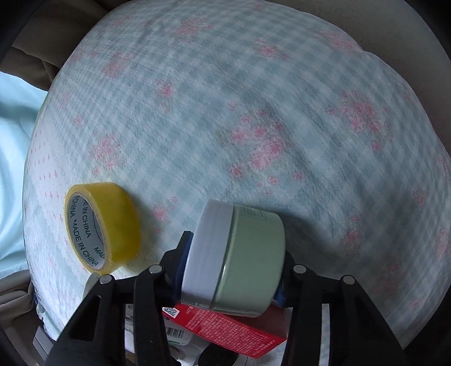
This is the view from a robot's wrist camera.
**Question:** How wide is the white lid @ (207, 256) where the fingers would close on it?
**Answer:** 1.6 centimeters

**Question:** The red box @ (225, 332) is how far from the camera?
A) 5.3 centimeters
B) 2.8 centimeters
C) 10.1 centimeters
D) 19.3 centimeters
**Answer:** C

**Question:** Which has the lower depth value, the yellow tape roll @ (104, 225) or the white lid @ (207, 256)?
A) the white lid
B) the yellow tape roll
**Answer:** A

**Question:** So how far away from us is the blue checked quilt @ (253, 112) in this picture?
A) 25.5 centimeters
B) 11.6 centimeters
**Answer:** B

